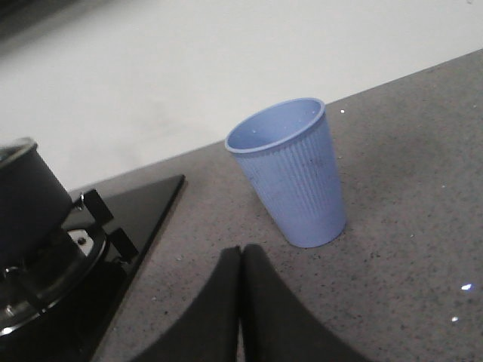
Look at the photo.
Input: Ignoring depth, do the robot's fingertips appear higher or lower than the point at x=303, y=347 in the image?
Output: Higher
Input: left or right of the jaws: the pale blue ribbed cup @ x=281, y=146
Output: Right!
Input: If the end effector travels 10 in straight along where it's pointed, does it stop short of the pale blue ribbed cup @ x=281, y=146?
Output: no
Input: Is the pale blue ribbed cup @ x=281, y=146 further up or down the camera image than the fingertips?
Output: Up
